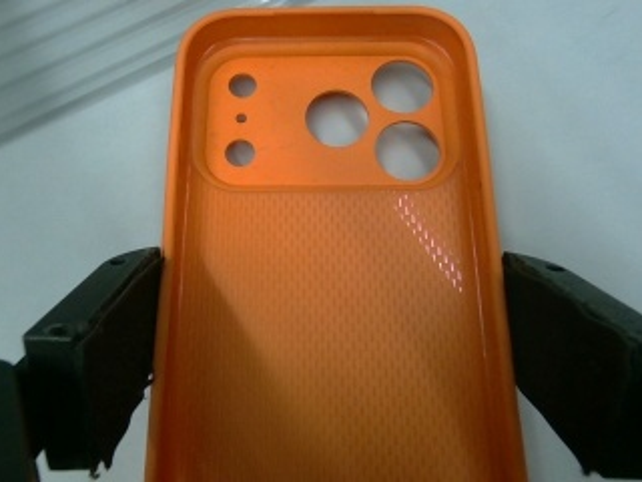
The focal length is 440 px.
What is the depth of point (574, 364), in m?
0.067
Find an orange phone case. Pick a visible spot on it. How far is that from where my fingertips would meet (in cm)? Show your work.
Where the fingertips would meet: at (319, 266), depth ≈ 11.2 cm
Orange phone case: at (334, 368), depth ≈ 8.5 cm
Forward = object depth - fingertip depth = 8.5 - 11.2 = -2.7 cm
Right of the fingertips ≈ 0.1 cm
Down from the fingertips ≈ 1.8 cm
Straight-line distance = √(forward² + right² + down²) = √((-2.7)² + 0.1² + 1.8²) = 3.2 cm
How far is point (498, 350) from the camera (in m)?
0.082
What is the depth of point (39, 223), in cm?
11.9
